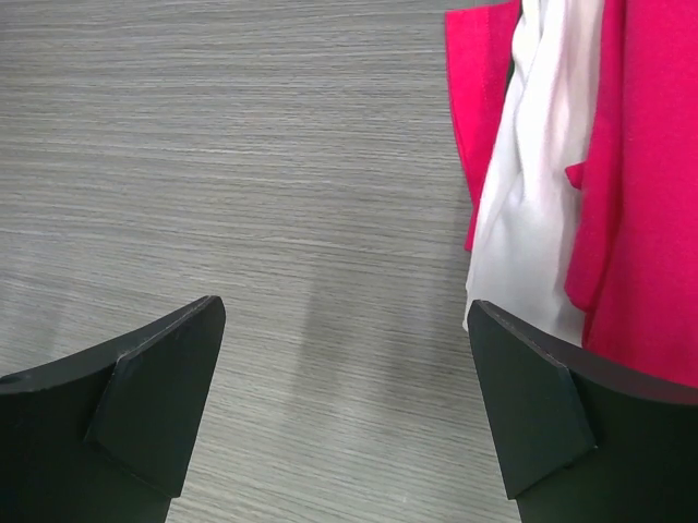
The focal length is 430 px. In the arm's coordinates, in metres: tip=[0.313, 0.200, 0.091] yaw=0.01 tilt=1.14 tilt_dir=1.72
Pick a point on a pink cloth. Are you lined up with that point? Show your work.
Pink cloth: pixel (478, 32)
Where the gripper would land if it went straight down: (385, 330)
Gap right in the picture ≈ 0.057 m
Gap up in the picture ≈ 0.162 m
Picture right, in the arm's axes = (cos(yaw), sin(yaw)) = (cos(0.01), sin(0.01)) = (1.000, 0.010)
Picture up, in the arm's axes = (-sin(yaw), cos(yaw)) = (-0.010, 1.000)
Move = gap right × picture right + gap up × picture up = 0.057 × (1.000, 0.010) + 0.162 × (-0.010, 1.000) = (0.055, 0.163) m
Goal = tip + move = (0.313, 0.200) + (0.055, 0.163) = (0.368, 0.363) m
Length of the move = √(0.055² + 0.163²) = 0.172 m
Lined up (within 0.02 m)? 0.172 ≥ 0.02, so no
